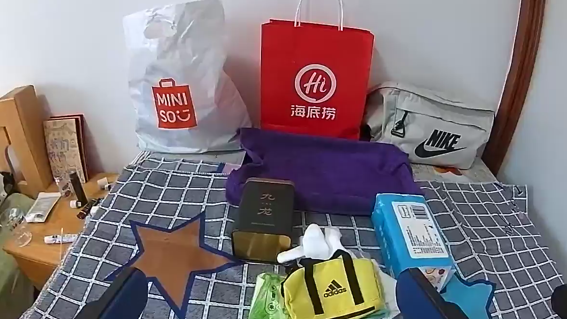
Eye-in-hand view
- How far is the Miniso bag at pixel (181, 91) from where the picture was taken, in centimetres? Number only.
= 51.1
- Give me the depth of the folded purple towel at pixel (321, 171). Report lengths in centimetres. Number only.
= 59.7
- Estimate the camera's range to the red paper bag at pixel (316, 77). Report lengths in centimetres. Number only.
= 57.5
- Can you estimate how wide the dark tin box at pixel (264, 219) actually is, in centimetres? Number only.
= 7.7
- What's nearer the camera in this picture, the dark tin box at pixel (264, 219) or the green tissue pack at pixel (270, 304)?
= green tissue pack
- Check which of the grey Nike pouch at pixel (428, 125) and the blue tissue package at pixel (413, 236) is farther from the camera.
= grey Nike pouch
